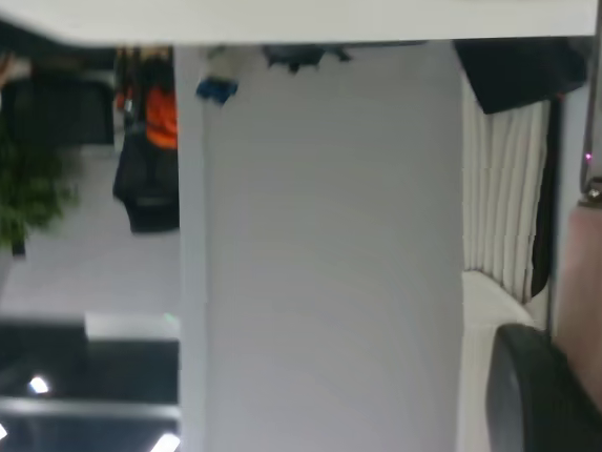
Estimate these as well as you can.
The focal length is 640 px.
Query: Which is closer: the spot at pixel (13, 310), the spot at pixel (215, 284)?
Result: spot at pixel (215, 284)
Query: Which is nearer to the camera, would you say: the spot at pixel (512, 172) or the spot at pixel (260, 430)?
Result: spot at pixel (512, 172)
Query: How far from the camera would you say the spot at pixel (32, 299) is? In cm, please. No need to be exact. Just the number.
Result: 606
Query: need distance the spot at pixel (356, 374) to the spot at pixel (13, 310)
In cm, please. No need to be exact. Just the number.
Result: 531
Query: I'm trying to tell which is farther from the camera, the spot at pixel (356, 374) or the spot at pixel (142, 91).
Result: spot at pixel (142, 91)
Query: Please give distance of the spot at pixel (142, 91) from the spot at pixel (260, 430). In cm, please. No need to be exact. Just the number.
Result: 219
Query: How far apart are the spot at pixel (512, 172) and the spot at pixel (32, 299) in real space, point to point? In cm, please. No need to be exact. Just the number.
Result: 566
